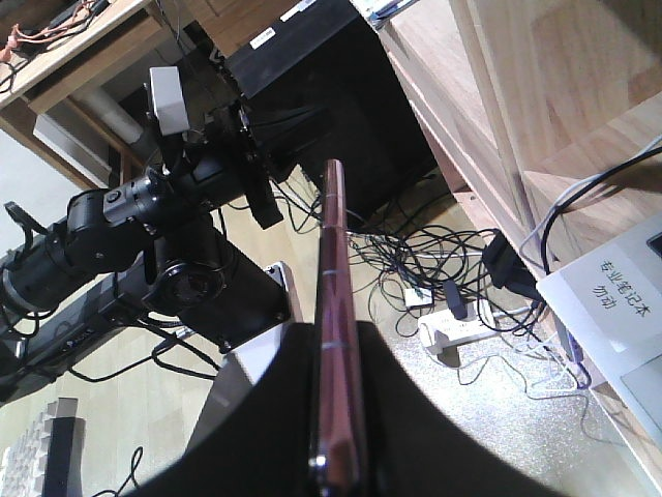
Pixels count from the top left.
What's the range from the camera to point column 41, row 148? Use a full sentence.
The estimated depth of point column 41, row 148 from the camera is 1.851 m.
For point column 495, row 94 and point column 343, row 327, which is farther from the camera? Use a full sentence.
Comparing point column 495, row 94 with point column 343, row 327, the object at greater depth is point column 495, row 94.
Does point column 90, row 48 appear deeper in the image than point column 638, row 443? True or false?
true
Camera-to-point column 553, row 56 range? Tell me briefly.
Point column 553, row 56 is at a depth of 0.428 m.
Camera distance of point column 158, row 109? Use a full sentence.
Measured from the camera, point column 158, row 109 is 0.377 m away.
